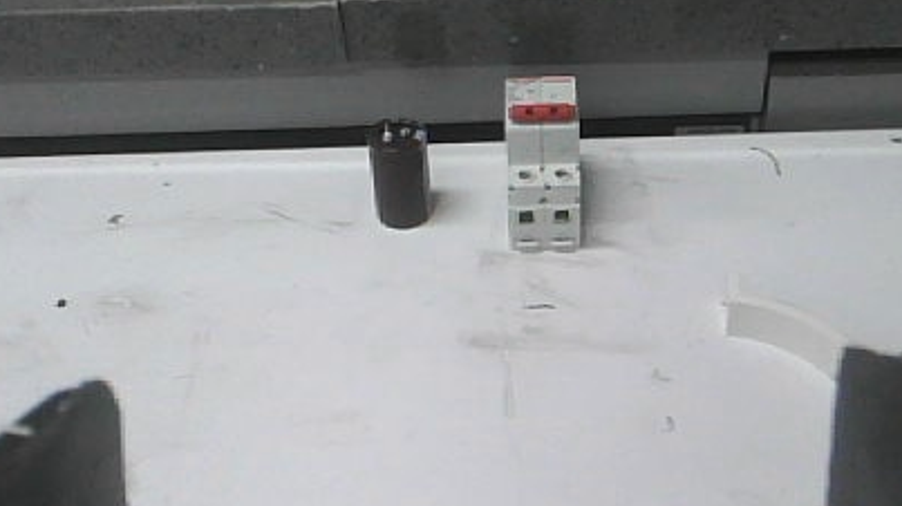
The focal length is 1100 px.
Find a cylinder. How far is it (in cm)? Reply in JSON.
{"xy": [395, 139], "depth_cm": 54.3}
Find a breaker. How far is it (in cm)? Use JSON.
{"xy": [545, 126], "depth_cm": 51.6}
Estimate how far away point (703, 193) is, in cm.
57.4
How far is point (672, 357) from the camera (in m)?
0.486
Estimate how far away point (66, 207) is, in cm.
60.3
